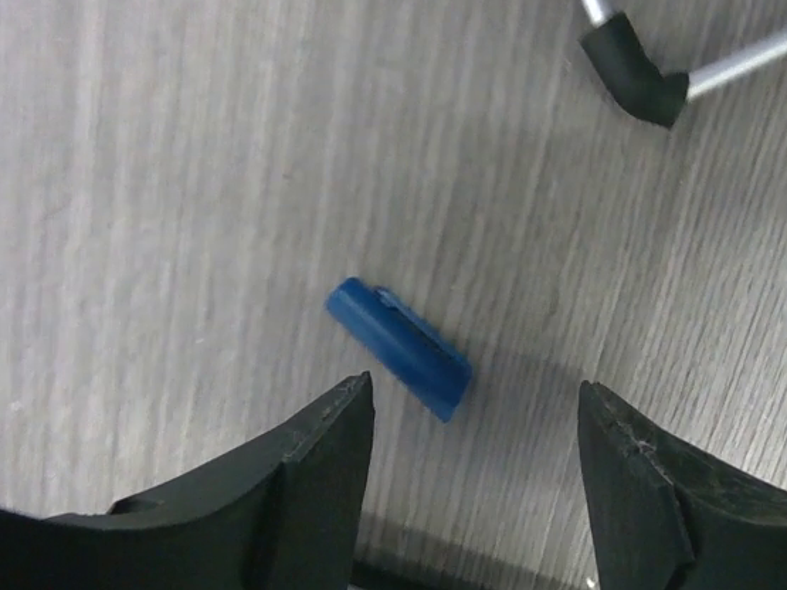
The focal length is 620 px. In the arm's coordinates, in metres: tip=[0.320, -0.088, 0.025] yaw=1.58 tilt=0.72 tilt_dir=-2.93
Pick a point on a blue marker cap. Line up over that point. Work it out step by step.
Blue marker cap: pixel (370, 311)
Spot straight below the gripper: (481, 384)
Error right in the image ≈ -0.026 m
Error up in the image ≈ 0.020 m
Image right, in the arm's axes = (cos(yaw), sin(yaw)) = (cos(1.58), sin(1.58)) = (-0.009, 1.000)
Image up, in the arm's axes = (-sin(yaw), cos(yaw)) = (-1.000, -0.009)
Move = error right × image right + error up × image up = -0.026 × (-0.009, 1.000) + 0.020 × (-1.000, -0.009) = (-0.020, -0.026) m
Target = tip + move = (0.320, -0.088) + (-0.020, -0.026) = (0.300, -0.114) m
Distance to move = √((-0.020)² + (-0.026)²) = 0.033 m
Lined up already (within 0.02 m)? 0.033 ≥ 0.02, so no
